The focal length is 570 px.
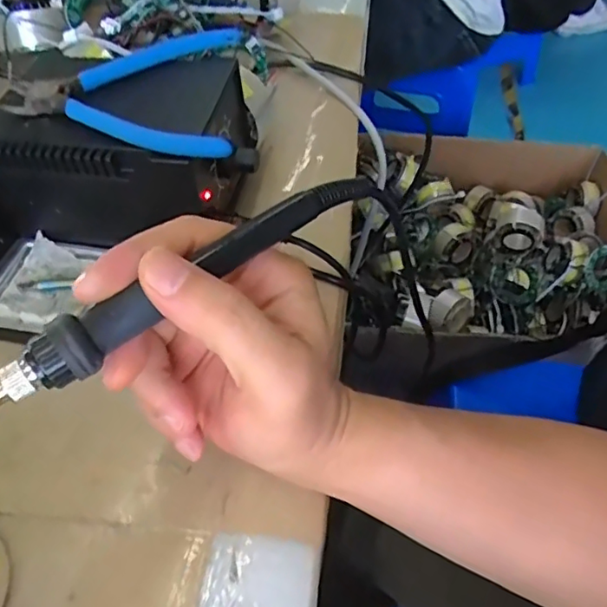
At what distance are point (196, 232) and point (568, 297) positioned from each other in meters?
0.791

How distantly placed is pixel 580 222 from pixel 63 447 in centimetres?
93.1

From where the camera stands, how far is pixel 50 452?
286mm

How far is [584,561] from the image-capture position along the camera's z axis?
0.277 meters

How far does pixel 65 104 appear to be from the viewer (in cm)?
32.0

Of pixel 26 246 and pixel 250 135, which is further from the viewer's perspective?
pixel 250 135

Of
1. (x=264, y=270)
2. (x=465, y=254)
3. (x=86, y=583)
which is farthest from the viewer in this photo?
(x=465, y=254)

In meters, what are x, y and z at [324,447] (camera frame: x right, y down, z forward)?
(0.009, 0.061, 0.238)

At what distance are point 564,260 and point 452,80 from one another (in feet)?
1.613

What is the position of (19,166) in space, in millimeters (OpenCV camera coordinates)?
(-160, -77, 319)

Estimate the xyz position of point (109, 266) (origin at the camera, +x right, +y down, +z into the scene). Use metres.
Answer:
(-0.067, -0.013, 0.196)

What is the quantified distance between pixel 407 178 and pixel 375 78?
0.308 meters

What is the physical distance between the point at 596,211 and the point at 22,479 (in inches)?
38.62

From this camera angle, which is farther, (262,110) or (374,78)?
(374,78)

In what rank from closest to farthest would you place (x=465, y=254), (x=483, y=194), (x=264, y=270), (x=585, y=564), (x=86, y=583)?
(x=264, y=270) < (x=86, y=583) < (x=585, y=564) < (x=465, y=254) < (x=483, y=194)

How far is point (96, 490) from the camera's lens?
0.275m

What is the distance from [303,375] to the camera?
204mm

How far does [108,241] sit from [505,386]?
0.507 m

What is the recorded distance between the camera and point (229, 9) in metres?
0.499

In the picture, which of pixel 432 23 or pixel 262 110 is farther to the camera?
pixel 432 23

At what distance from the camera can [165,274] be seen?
0.190m

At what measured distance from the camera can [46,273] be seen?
0.346 metres

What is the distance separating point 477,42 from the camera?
40.08 inches
